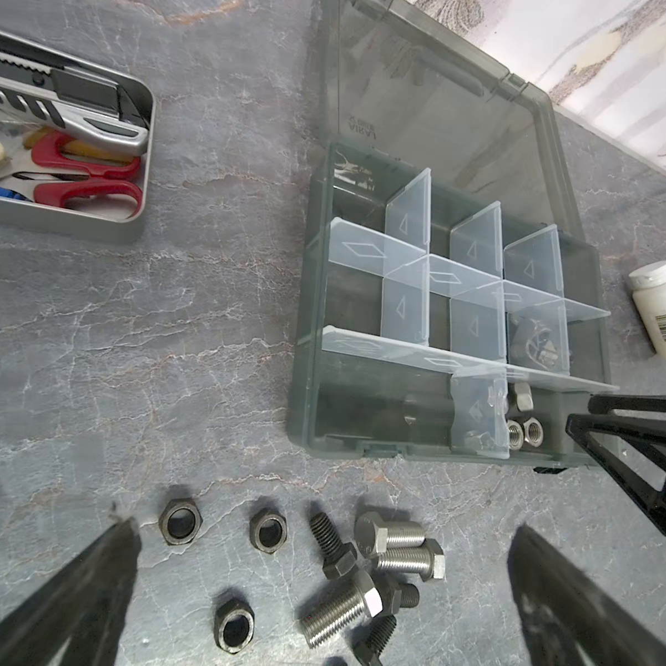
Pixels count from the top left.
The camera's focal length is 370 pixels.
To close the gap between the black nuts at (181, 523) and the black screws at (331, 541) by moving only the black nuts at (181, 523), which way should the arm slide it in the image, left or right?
right
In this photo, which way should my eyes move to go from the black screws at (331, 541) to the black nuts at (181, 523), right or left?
left
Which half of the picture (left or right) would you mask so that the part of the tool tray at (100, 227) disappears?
left
